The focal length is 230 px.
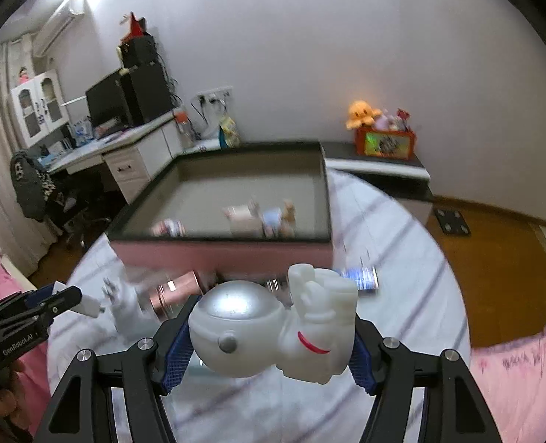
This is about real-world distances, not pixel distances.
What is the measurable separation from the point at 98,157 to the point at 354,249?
1.47m

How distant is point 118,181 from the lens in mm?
1159

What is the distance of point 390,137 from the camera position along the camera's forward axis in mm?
1031

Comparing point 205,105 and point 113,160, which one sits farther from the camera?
point 205,105

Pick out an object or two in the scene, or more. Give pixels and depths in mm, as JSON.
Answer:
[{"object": "copper-coloured cylinder", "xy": [175, 293], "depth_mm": 190}, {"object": "silver helmet", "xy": [271, 332], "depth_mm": 77}, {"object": "orange toy crate", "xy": [386, 143], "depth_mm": 1062}]

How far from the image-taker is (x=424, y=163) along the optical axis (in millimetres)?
1254

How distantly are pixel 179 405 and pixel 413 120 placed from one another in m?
1.57

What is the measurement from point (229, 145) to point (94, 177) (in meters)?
1.35

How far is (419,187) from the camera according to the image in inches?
40.64

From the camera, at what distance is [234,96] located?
4.174ft

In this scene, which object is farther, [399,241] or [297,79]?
[297,79]

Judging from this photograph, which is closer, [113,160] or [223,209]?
[223,209]

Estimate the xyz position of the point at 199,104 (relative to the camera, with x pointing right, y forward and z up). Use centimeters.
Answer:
(-47.9, 131.8, 78.9)

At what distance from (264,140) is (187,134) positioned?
511 millimetres

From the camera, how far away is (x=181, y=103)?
4.374 feet

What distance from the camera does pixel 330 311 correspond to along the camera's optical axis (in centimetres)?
7.6

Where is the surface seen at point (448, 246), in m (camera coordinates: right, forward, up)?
(1.069, 1.080, -0.121)

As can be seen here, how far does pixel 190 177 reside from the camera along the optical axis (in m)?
0.44
